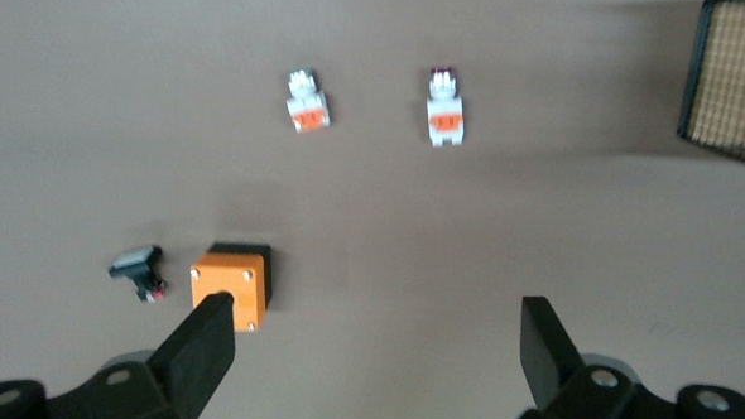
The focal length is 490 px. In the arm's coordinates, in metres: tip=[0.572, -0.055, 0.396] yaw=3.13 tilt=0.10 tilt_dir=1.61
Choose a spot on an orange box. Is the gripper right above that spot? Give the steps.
Orange box: pixel (240, 275)
Spot straight below the gripper: (397, 128)
Offset right in the picture ≈ -0.173 m
Offset up in the picture ≈ -0.150 m
Picture right, in the arm's axes = (cos(yaw), sin(yaw)) = (cos(3.13), sin(3.13)) = (-1.000, 0.012)
Picture up, in the arm's axes = (-sin(yaw), cos(yaw)) = (-0.012, -1.000)
Move = offset right × picture right + offset up × picture up = -0.173 × (-1.000, 0.012) + (-0.150) × (-0.012, -1.000) = (0.175, 0.148) m
New position = tip + move = (0.572, -0.055) + (0.175, 0.148) = (0.747, 0.093) m
Distance to move = √(0.175² + 0.148²) = 0.229 m
Lined up (within 0.02 m)? 0.229 ≥ 0.02, so no
